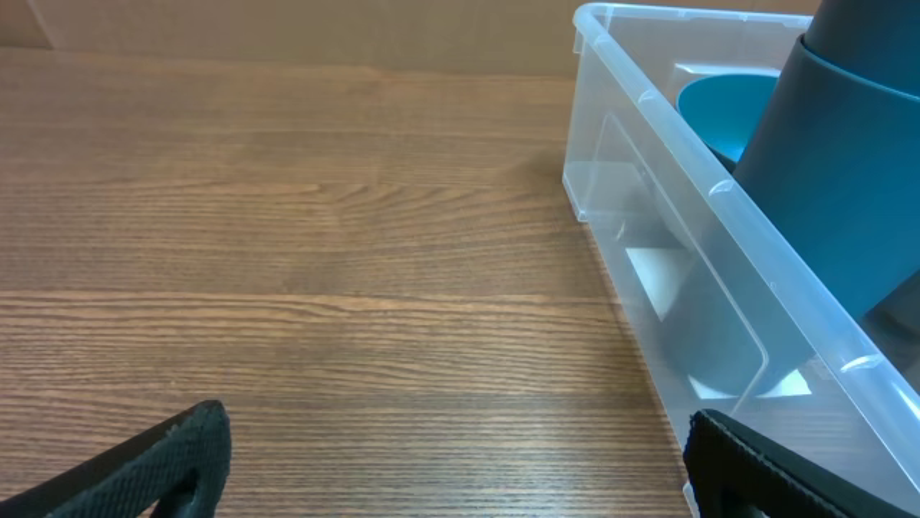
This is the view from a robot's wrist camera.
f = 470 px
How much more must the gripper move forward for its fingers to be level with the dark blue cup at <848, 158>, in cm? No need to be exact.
approx. 9 centimetres
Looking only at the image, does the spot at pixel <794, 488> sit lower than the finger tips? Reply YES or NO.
YES
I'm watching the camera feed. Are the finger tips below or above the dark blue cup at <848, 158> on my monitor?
below
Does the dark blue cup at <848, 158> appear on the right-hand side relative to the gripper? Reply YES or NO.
YES
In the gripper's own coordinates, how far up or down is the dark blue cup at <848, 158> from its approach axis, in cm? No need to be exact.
up: 3 centimetres
